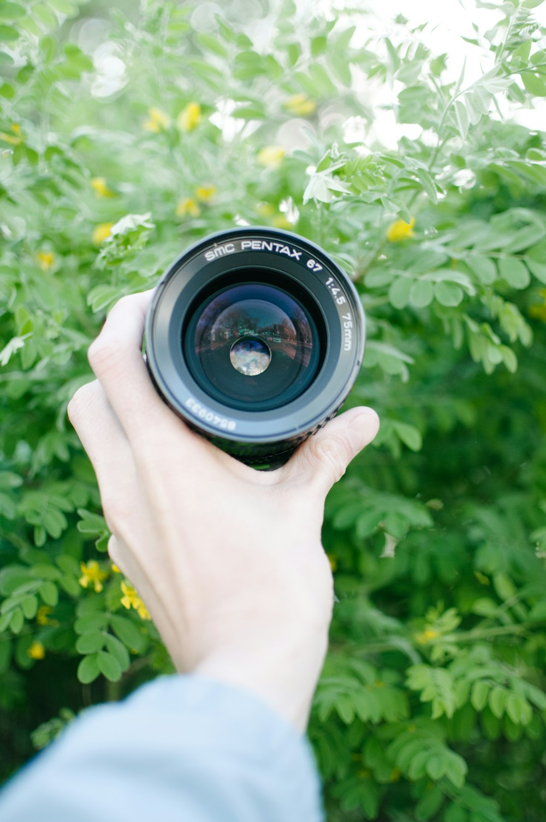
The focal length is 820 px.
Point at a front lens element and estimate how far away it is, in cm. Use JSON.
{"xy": [253, 345], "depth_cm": 35.2}
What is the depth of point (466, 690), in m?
0.39
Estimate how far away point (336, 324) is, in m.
0.32
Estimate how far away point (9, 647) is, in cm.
43.4
